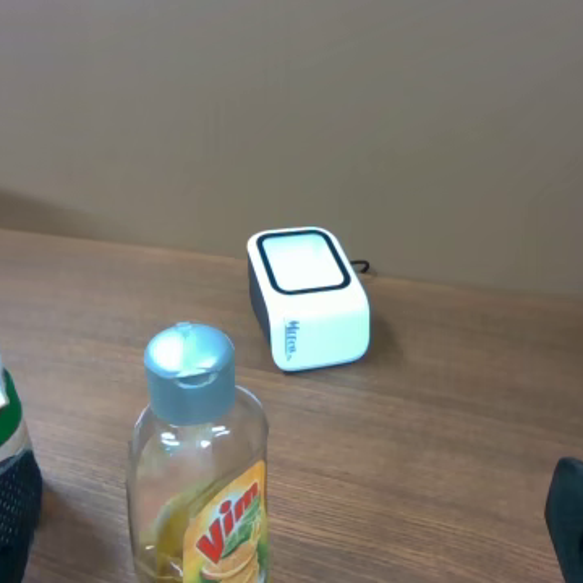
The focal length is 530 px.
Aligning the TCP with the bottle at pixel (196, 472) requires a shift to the left.
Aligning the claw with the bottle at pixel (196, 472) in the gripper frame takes 3.5 cm left and 6.4 cm down.
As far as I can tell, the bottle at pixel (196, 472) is 18.5 cm from the camera.
